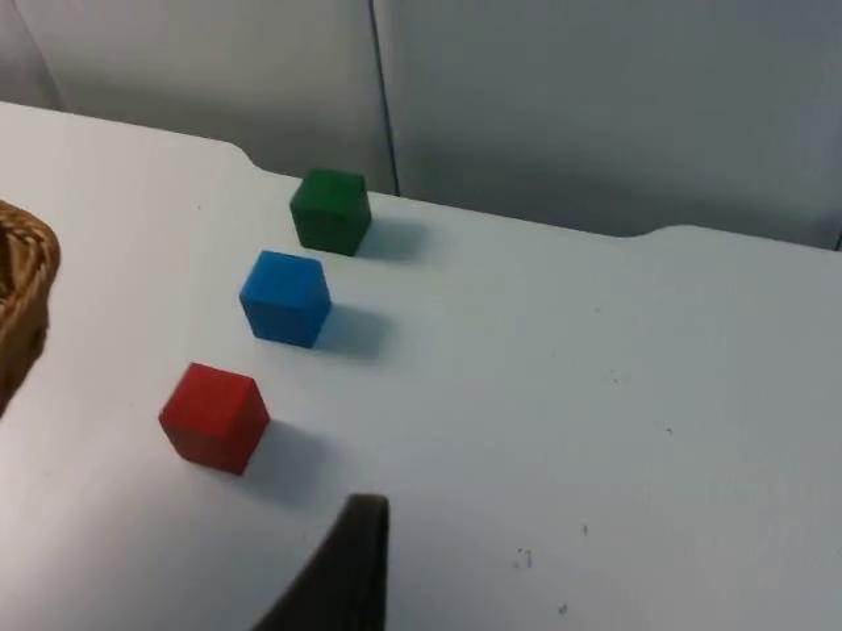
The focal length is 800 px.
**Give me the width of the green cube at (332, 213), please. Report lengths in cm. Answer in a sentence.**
Measured across, the green cube at (332, 213) comes to 7.2 cm.

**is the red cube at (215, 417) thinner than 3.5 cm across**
No

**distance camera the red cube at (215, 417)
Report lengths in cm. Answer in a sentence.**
The distance between the lens and the red cube at (215, 417) is 53.2 cm.

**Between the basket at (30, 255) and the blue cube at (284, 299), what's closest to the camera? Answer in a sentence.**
The nearer to the camera, of the basket at (30, 255) and the blue cube at (284, 299), is the basket.

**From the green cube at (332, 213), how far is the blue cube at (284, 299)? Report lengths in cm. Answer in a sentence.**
The estimated distance from the blue cube at (284, 299) to the green cube at (332, 213) is 10.0 cm.

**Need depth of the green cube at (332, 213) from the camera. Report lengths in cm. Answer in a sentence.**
Seen from the camera, the green cube at (332, 213) lies at a depth of 65.0 cm.

